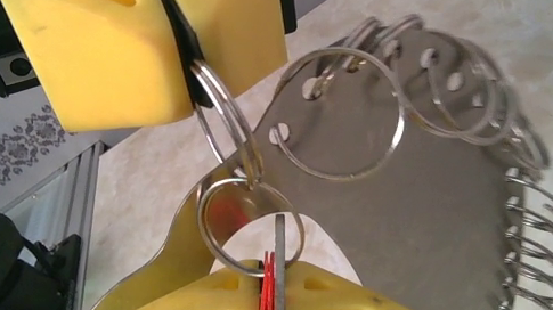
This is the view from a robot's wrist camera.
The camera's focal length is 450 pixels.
Hey, is the keys at pixel 270,302 within 1 centimetre of your fingertips right now?
A: No B: Yes
A
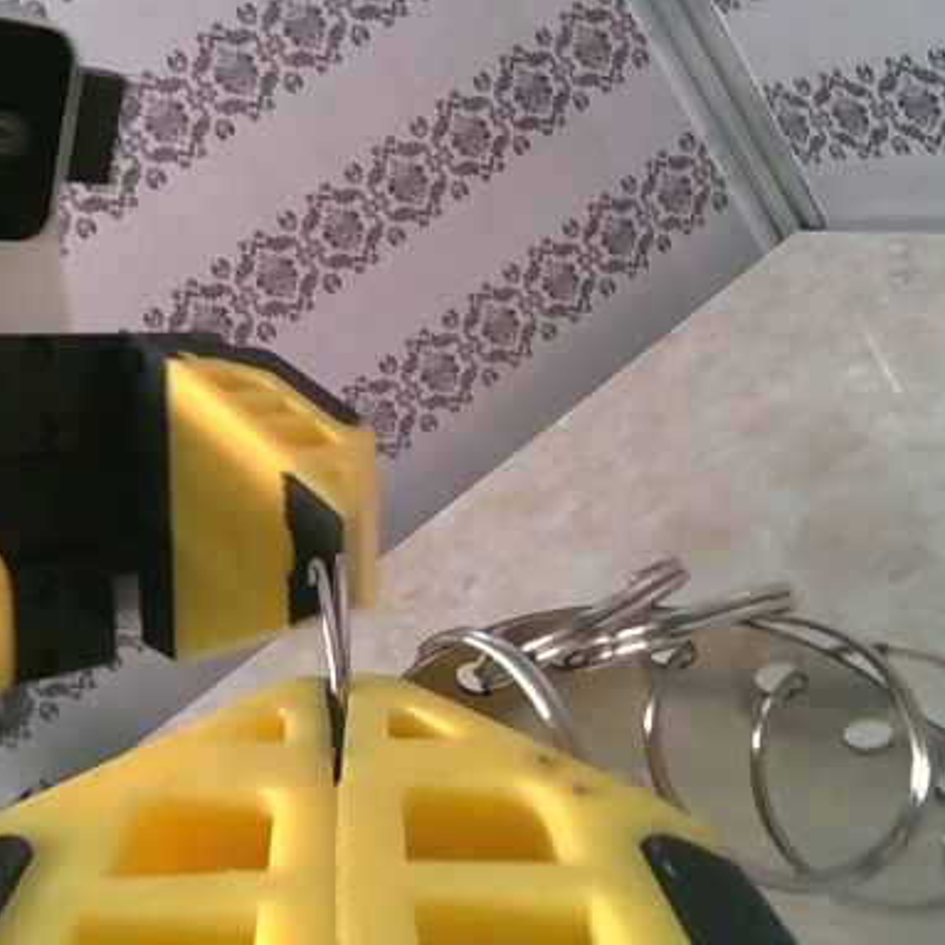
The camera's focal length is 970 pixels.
Hey, is the grey strip at pixel 805,736 within 20 centimetres of your fingertips right now?
A: Yes B: No
B
